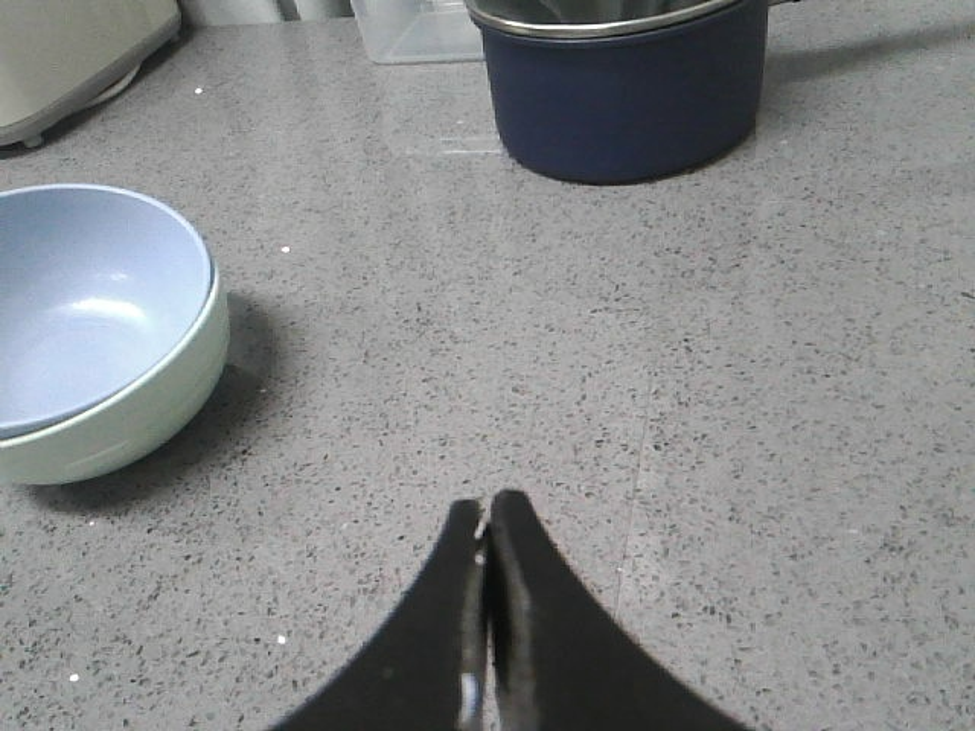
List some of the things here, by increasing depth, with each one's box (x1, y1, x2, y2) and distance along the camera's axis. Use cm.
- light green bowl: [0, 267, 229, 484], 28.6 cm
- dark blue pot: [478, 0, 768, 183], 39.7 cm

